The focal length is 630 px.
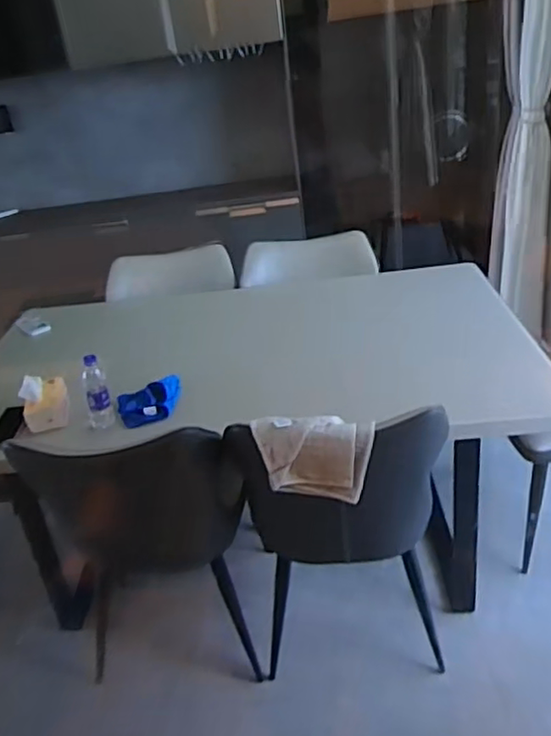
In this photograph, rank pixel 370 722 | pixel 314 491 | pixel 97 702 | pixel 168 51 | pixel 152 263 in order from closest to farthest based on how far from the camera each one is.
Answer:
pixel 314 491, pixel 370 722, pixel 97 702, pixel 152 263, pixel 168 51

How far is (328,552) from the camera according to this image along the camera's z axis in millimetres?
1511

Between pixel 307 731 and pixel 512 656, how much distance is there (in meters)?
0.55

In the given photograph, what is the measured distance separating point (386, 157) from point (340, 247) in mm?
650

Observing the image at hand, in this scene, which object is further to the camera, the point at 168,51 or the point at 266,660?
the point at 168,51

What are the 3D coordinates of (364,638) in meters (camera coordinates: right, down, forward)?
(0.224, 0.686, 1.672)

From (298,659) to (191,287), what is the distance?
3.860 ft

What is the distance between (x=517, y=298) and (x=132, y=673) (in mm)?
2005

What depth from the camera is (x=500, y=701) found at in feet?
5.24

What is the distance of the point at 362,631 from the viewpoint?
1.68 meters

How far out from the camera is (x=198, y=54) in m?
2.38

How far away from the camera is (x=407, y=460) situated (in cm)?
136.8

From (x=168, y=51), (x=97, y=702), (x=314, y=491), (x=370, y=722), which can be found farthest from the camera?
(x=168, y=51)

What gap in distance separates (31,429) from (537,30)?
2.13m

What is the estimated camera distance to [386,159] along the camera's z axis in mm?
2579

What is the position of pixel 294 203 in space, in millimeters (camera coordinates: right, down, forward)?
(80, -696, 2632)

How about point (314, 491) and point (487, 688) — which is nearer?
point (314, 491)

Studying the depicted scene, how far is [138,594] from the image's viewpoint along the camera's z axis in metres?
1.78

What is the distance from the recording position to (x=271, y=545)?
160.8 centimetres

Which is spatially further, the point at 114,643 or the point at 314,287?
the point at 314,287

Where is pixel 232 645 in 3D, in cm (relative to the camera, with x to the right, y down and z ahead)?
(-11.7, 74.1, 173.8)

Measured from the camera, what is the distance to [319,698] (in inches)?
63.94

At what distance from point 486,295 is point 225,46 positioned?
1.37 metres
